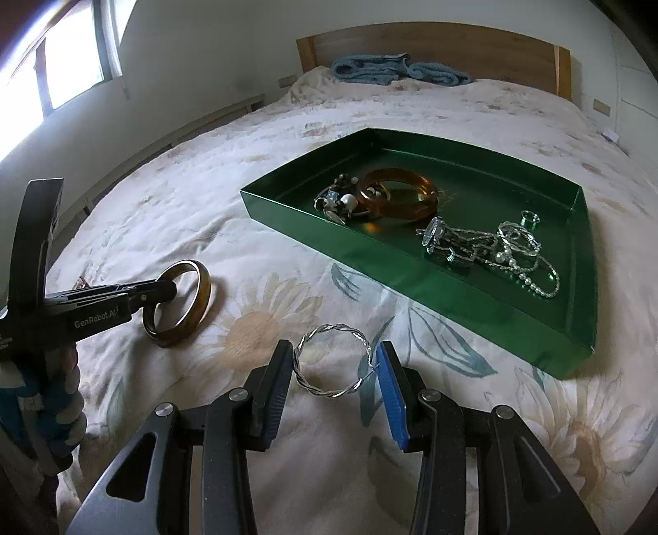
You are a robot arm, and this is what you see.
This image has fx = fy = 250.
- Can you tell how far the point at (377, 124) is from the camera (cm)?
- About 44.8 cm.
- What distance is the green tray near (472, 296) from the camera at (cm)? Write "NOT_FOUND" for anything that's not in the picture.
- About 11.3 cm.
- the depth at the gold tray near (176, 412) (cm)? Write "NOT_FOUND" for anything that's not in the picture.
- NOT_FOUND
